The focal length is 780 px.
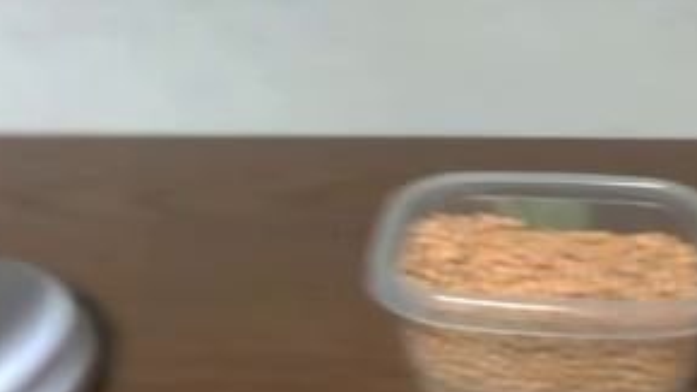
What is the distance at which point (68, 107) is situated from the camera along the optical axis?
66.5 cm

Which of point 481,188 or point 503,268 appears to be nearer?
point 503,268

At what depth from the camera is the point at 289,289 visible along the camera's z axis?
0.45 meters

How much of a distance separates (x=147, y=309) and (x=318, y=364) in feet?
0.37

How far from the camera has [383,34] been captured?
59.5 centimetres

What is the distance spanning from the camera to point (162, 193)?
1.874ft

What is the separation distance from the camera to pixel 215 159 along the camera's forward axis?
61.4cm

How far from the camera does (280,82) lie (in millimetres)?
626

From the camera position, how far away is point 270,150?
0.63 m

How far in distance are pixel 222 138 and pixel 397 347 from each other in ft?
1.02

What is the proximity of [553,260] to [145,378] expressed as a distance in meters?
0.20

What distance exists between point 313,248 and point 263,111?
0.613ft

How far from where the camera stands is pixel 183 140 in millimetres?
651

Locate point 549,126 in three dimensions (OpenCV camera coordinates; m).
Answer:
(0.160, -0.056, 0.607)

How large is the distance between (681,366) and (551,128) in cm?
32.0

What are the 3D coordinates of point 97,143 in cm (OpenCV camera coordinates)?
(-19.4, -4.1, 65.8)

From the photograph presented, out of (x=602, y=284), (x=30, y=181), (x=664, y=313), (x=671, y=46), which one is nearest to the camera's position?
(x=664, y=313)

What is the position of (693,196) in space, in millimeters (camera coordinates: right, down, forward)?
(169, 0, 362)

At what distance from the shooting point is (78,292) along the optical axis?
0.47m

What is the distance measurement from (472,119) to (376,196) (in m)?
0.12

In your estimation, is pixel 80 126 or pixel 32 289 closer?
pixel 32 289

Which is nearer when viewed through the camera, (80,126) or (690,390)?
(690,390)

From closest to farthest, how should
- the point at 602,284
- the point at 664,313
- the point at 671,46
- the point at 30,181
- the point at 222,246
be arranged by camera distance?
1. the point at 664,313
2. the point at 602,284
3. the point at 222,246
4. the point at 671,46
5. the point at 30,181
